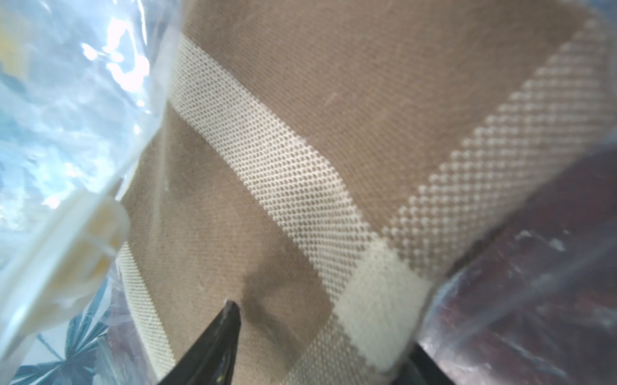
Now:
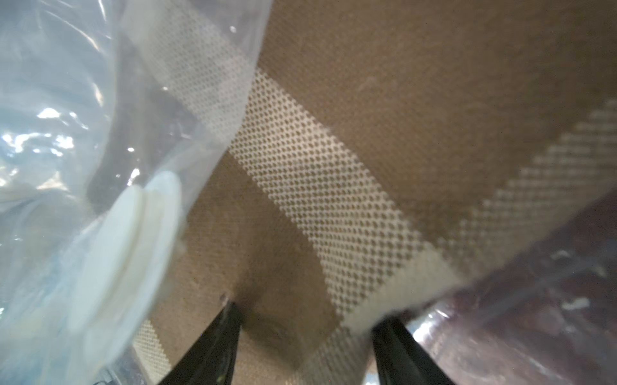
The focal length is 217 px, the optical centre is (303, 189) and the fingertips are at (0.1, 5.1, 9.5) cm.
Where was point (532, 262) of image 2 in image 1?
[499, 246]
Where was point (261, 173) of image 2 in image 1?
[254, 182]
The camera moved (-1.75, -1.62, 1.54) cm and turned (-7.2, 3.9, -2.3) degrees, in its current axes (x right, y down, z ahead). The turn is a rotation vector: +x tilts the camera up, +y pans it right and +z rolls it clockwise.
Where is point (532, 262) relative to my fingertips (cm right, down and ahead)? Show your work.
Match in image 1: (499, 246)
Lens distortion: small
Corrected for the turn = (499, 246) rotated by (7.2, -3.9, 2.3) degrees = (468, 222)
Shift in x = 468 - 532 = -64 px
Pixels from centre = 468 - 303 = 165 px
Depth = (focal length * move right - pixels from centre * move ahead) / shift = (217 * (-1.75) - 165 * 1.54) / (-64) = (-379.75 - 254.1) / (-64) = -633.85 / (-64) = 9.9 cm
Right of the camera ≈ 10.5 cm
Down from the camera ≈ 3.1 cm
Offset = (right, down, depth) - fingertips = (10.5, 3.1, 9.9) - (0.1, 5.1, 9.5) = (10.4, -2.0, 0.4) cm
Between the fingers? no
